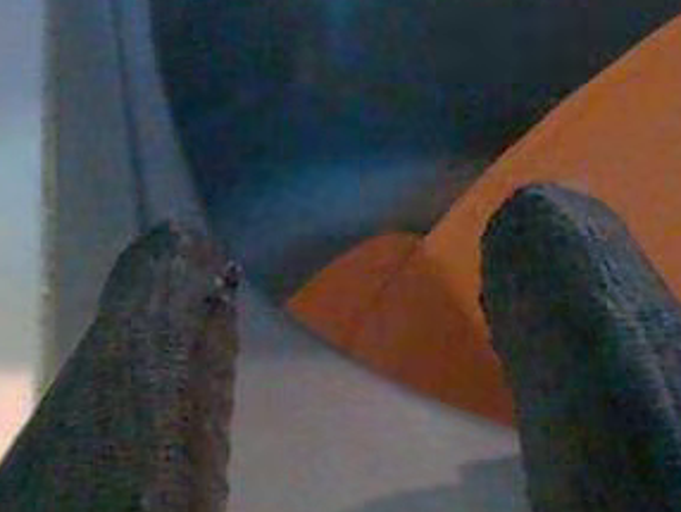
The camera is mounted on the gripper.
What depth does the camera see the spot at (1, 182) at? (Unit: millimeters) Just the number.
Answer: 242
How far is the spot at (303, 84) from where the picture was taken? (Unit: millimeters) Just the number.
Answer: 472
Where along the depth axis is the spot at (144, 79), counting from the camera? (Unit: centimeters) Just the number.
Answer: 29.5
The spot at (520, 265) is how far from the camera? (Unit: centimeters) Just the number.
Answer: 9.5
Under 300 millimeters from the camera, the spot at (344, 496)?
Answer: yes
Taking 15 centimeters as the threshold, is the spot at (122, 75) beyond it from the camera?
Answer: yes
